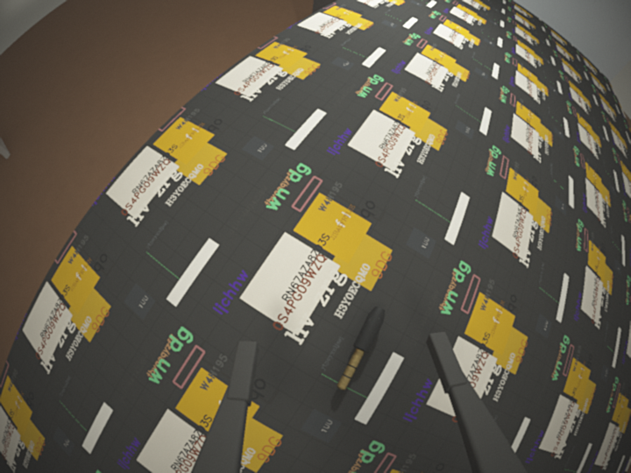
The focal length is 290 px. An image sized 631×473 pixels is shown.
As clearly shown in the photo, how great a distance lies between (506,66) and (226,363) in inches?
22.50

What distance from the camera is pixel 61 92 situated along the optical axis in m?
1.098

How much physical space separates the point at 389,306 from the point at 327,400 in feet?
0.262

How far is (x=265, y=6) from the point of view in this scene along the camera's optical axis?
58.01 inches

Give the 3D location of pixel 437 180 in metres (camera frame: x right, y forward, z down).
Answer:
(0.111, 0.240, -0.051)

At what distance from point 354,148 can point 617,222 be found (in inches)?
17.63

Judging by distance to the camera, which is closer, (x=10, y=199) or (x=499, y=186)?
(x=499, y=186)

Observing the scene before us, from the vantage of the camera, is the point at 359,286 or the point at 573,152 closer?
the point at 359,286

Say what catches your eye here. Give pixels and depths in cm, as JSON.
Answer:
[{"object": "plug", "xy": [363, 343], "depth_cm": 17.5}]

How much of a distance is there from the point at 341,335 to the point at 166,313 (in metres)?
0.124

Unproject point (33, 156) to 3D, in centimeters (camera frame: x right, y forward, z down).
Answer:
(-148.8, 93.7, -42.4)

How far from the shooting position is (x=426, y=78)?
29.4cm

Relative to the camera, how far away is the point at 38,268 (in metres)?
0.772

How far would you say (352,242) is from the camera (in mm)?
210

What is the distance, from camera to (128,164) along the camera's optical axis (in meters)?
0.215

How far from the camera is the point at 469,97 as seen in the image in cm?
29.3

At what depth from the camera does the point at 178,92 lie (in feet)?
3.676

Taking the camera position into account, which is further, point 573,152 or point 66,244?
point 573,152
